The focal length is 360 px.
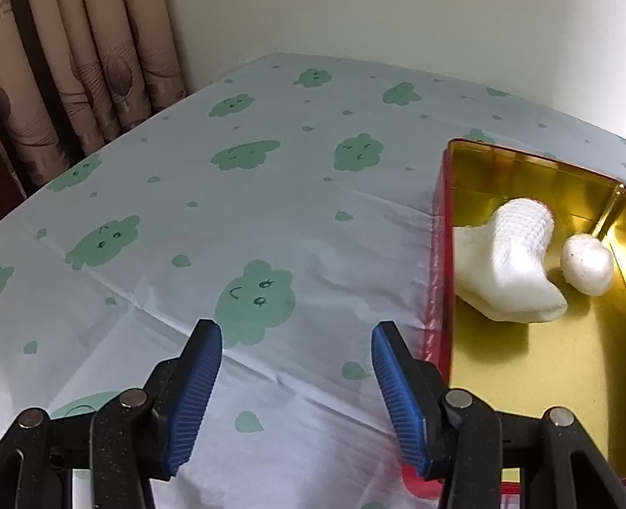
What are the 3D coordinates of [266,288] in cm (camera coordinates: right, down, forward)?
(-2.8, 2.0, 21.8)

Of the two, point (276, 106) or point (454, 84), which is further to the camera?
point (454, 84)

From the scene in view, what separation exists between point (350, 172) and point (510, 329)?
7.24 inches

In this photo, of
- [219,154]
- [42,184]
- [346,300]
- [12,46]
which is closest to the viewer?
[346,300]

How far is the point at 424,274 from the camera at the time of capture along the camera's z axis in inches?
9.06

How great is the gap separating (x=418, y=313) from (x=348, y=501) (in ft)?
0.376

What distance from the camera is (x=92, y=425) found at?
0.202 ft

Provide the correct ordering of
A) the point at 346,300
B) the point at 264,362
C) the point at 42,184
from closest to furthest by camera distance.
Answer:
the point at 264,362 < the point at 346,300 < the point at 42,184

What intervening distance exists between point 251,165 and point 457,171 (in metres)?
0.177

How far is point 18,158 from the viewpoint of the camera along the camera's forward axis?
476mm

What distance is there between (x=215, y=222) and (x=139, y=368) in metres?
0.125

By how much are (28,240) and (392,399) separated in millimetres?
309

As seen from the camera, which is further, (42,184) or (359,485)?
(42,184)

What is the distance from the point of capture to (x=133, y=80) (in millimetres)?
597

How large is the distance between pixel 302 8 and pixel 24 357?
0.580 meters

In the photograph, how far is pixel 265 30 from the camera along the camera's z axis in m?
0.543

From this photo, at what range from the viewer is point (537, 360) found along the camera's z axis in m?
0.185

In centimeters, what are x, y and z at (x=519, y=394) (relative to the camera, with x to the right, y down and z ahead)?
(11.8, 8.1, 17.2)

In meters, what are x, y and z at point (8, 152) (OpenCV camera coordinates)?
(-0.530, -0.168, 0.450)

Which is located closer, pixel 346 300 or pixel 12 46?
pixel 346 300

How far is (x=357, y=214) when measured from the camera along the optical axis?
0.270 metres

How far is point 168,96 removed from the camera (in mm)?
682

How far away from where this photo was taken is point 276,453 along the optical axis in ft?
0.495
